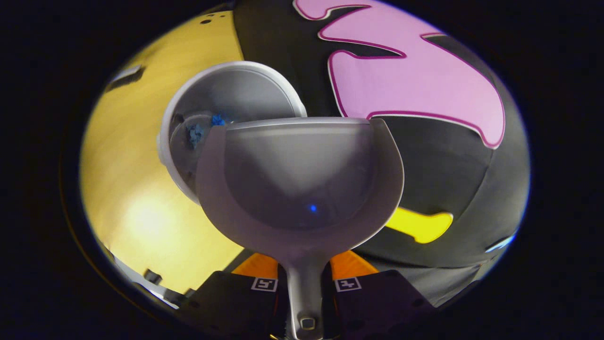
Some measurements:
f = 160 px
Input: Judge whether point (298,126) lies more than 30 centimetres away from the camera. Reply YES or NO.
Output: NO
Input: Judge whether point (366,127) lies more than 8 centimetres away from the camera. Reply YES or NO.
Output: YES
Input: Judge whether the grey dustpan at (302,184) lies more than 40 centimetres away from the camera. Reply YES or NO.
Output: NO
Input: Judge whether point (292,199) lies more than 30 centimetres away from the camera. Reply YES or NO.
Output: NO
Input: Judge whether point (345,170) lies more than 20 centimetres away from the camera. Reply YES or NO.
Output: NO
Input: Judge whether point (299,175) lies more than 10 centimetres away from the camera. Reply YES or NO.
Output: YES
